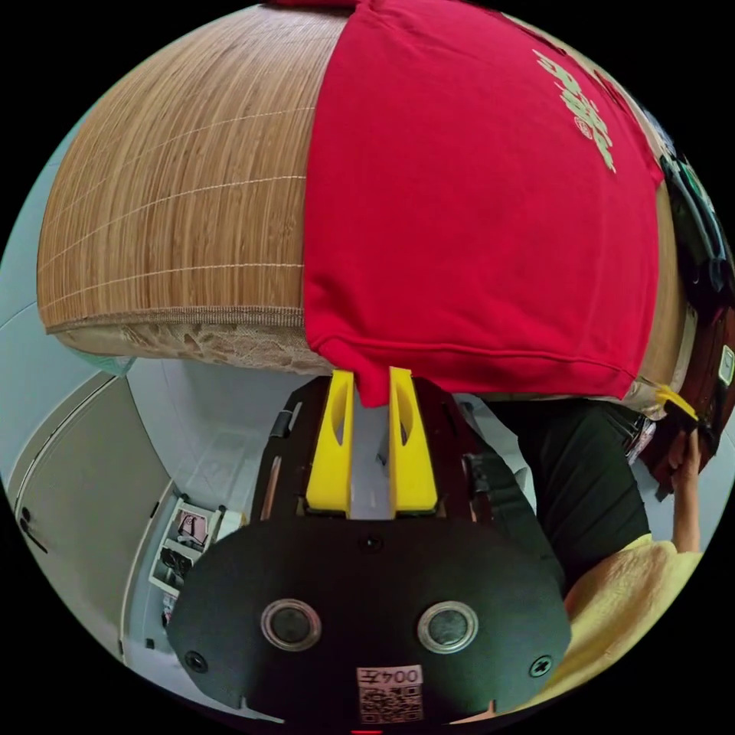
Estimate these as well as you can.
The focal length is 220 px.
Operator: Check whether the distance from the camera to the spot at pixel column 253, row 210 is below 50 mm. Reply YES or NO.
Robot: NO
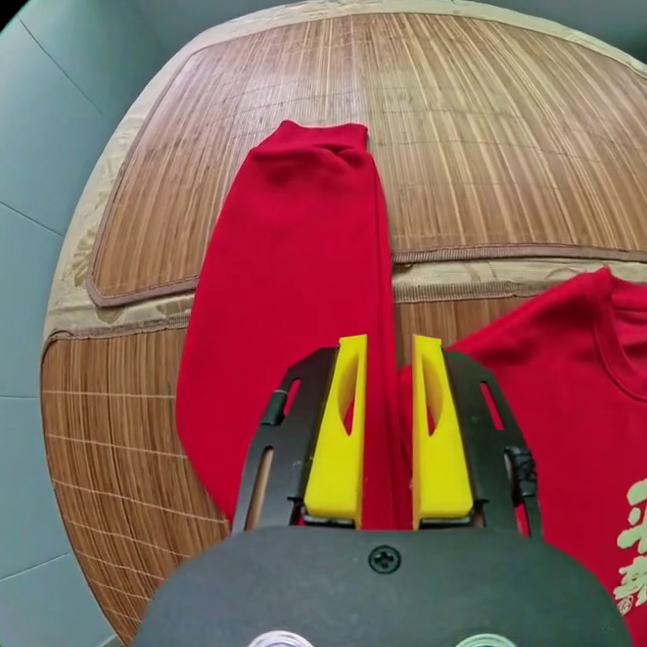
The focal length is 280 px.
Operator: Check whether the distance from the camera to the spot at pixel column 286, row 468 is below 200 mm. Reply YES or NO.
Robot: YES
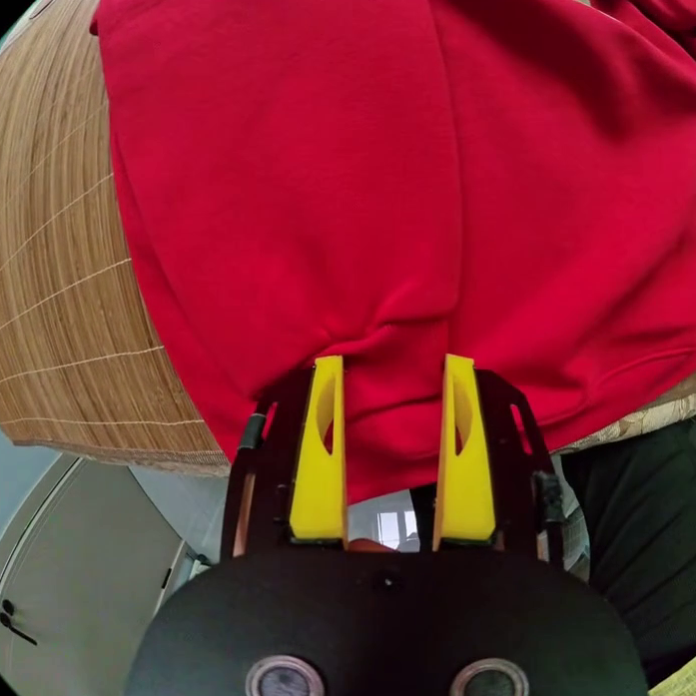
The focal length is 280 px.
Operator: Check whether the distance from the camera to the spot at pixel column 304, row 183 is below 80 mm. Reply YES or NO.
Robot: NO
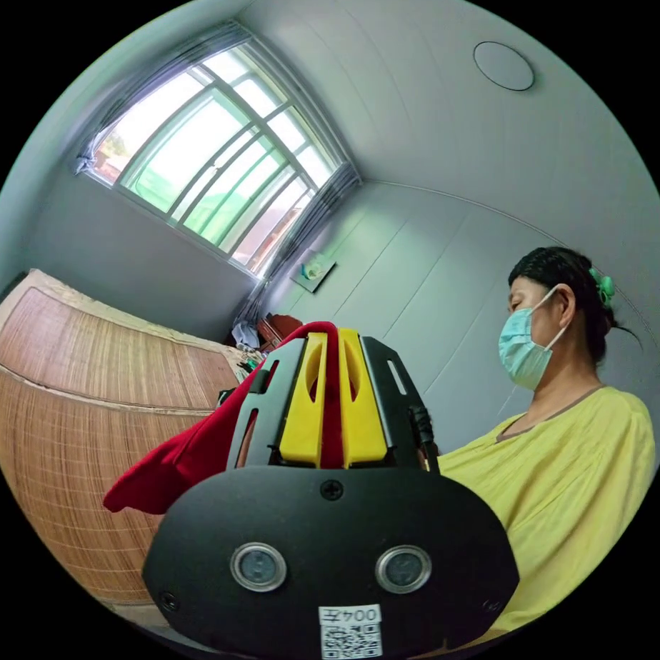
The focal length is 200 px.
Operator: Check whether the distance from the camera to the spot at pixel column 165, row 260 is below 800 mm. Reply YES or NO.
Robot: NO
